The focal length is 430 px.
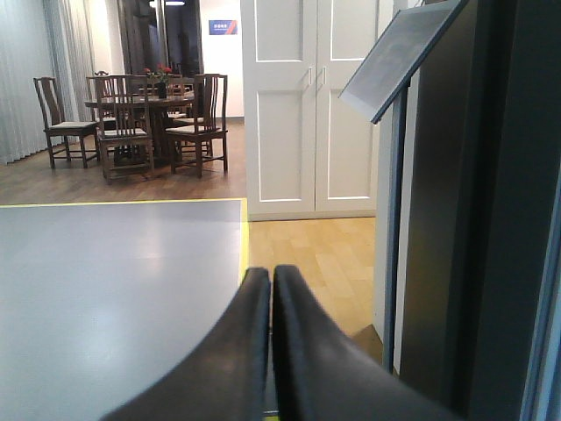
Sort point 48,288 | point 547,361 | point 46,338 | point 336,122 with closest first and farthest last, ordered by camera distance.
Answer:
point 547,361 < point 46,338 < point 48,288 < point 336,122

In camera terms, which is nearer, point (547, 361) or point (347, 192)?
point (547, 361)

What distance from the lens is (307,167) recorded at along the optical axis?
289.0cm

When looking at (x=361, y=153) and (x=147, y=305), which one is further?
(x=361, y=153)

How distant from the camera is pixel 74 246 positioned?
8.714ft

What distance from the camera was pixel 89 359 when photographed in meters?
1.64

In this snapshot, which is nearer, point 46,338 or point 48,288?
point 46,338

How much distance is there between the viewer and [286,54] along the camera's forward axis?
2.68 metres

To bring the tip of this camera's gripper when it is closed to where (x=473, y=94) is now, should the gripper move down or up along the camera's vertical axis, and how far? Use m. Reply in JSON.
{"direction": "up", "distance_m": 0.099}

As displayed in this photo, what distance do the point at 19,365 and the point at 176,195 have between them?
2071 millimetres

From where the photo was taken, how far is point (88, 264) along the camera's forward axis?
2406mm

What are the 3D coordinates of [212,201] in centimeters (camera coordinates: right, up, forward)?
(-43.4, -7.5, 335.9)

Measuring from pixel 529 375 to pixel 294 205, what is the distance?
8.711 ft

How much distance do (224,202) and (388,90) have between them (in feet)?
8.90

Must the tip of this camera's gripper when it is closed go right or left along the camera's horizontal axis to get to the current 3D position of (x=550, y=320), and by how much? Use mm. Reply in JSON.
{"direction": "right", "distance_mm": 182}

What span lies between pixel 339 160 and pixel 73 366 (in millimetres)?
1948

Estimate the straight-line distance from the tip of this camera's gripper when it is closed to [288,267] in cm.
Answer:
1.1

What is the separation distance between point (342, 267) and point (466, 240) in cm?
198.0

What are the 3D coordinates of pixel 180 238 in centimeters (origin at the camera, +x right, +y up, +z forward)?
(-55.2, -29.2, 270.4)

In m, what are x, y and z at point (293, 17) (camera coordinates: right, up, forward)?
(0.154, 1.058, 2.624)

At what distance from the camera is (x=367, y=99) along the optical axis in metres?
0.73

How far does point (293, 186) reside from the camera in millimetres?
2922

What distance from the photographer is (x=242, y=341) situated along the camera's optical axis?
7.8cm

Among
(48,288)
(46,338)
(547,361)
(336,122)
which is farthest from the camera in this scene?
(336,122)

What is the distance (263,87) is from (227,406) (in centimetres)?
276.5

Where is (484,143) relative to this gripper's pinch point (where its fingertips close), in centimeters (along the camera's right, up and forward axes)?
(15.1, 6.4, 18.2)

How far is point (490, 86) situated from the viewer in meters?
0.29
